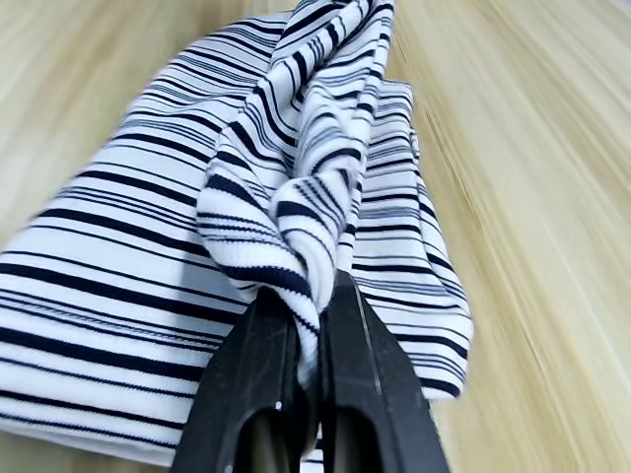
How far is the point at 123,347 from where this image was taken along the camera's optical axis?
100 mm

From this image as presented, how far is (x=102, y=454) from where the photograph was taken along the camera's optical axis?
0.089 metres

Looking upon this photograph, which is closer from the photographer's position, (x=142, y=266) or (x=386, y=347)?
(x=386, y=347)

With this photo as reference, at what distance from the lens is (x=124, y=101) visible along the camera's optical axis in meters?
0.181

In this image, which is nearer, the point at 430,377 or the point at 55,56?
the point at 430,377

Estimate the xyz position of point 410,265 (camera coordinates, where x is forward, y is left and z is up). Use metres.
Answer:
(0.139, -0.044, -0.006)

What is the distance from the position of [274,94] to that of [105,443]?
6.16 inches

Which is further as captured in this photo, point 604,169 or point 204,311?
point 604,169

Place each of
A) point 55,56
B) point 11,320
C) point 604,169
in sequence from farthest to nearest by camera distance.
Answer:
point 604,169, point 55,56, point 11,320

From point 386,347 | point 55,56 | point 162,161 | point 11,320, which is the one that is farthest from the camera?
point 55,56

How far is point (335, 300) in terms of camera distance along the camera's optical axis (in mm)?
69

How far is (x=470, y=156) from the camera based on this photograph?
0.737ft

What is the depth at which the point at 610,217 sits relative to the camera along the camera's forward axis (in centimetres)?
21.7

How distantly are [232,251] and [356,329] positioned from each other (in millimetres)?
32

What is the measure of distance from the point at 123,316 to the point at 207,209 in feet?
0.193

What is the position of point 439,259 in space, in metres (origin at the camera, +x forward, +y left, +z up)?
(0.146, -0.060, -0.004)

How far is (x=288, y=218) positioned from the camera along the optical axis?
0.075 m

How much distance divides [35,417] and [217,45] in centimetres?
22.3

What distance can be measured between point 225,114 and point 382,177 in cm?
9.5

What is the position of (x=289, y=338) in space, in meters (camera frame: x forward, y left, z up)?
(0.061, 0.005, -0.018)

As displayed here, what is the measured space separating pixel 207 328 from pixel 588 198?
278 mm

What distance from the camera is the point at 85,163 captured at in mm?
152

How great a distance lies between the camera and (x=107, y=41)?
0.685 ft
